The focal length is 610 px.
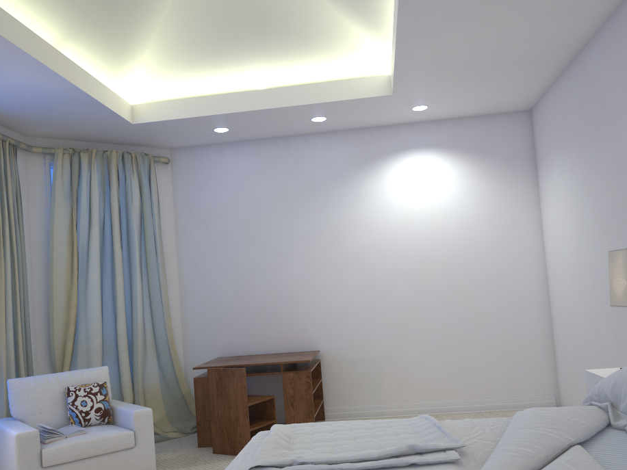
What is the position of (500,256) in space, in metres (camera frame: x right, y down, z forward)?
(1.58, 0.18, 5.13)

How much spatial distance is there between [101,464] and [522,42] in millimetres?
3558

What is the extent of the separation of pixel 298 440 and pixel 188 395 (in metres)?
3.28

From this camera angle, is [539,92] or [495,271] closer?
[539,92]

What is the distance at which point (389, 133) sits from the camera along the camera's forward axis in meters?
5.33

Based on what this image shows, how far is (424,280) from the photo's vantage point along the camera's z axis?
5176 mm

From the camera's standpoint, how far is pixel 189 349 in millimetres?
5347

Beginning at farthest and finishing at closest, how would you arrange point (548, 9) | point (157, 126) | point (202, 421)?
1. point (157, 126)
2. point (202, 421)
3. point (548, 9)

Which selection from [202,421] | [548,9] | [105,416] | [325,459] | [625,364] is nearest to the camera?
[325,459]

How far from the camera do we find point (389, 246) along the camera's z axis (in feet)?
17.2

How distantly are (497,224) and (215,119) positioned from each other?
2.49 metres

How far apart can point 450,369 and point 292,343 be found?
1.37 meters

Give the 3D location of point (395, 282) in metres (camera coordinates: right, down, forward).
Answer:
(0.71, 0.41, 5.20)

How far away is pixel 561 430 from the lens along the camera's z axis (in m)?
1.99

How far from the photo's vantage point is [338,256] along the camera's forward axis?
5277 millimetres

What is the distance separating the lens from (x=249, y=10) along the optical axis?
4228 millimetres

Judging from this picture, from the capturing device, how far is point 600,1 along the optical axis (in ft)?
10.7

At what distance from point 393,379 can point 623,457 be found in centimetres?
333

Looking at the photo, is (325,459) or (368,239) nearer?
(325,459)

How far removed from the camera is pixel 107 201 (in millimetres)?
5042

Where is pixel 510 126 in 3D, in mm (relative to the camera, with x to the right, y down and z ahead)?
(1682, -919, 5218)

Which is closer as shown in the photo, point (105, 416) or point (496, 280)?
point (105, 416)

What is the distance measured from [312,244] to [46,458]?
2742 millimetres
